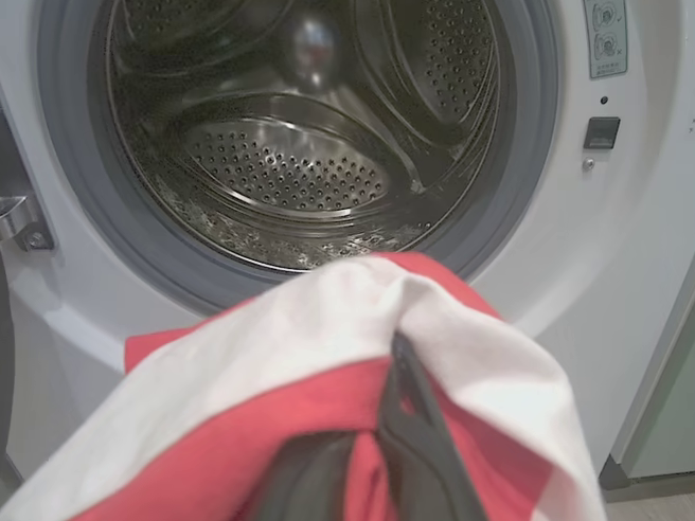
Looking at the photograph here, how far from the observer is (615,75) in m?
0.340

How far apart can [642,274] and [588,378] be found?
0.120 metres

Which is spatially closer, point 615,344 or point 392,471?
point 392,471

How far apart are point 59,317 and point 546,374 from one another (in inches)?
16.38

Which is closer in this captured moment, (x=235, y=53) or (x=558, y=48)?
(x=558, y=48)

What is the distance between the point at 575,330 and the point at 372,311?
39.8cm

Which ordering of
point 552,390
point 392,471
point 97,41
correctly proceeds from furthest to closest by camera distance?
point 97,41 → point 552,390 → point 392,471

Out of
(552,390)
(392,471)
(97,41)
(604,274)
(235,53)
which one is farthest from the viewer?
(235,53)

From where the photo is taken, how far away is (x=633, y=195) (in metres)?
0.376

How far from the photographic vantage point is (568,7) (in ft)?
1.046

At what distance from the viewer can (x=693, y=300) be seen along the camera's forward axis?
0.441 metres

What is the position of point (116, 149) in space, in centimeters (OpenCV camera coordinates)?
(-16.3, -7.8, 38.4)

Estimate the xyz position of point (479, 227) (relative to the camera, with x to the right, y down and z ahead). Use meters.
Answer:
(0.102, -0.026, 0.400)

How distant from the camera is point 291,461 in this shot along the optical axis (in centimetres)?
7.5

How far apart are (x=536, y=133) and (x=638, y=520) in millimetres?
545

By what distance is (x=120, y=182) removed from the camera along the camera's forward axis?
387mm

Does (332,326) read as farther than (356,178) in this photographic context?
No

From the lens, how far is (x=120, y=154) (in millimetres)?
391

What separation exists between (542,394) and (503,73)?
0.308 metres

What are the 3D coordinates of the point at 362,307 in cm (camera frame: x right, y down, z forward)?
(0.3, 0.8, 9.3)

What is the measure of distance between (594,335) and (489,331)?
1.291ft

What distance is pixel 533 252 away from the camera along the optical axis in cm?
41.6

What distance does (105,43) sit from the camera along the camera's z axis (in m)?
0.333
